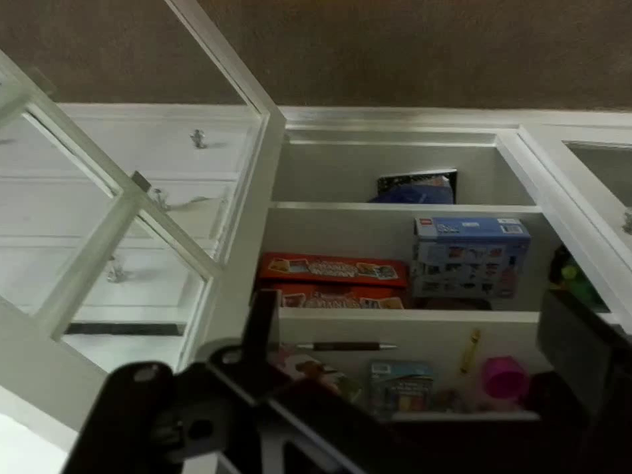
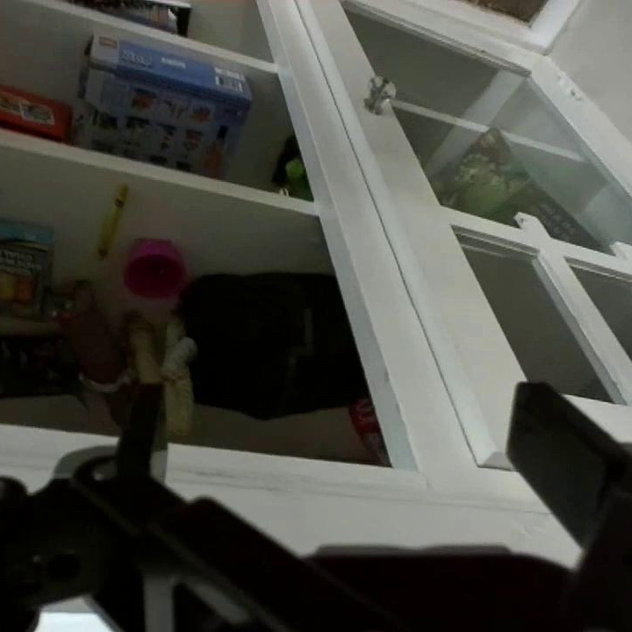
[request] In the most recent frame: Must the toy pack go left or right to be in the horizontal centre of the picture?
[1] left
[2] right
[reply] [2]
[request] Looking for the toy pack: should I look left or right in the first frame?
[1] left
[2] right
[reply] [2]
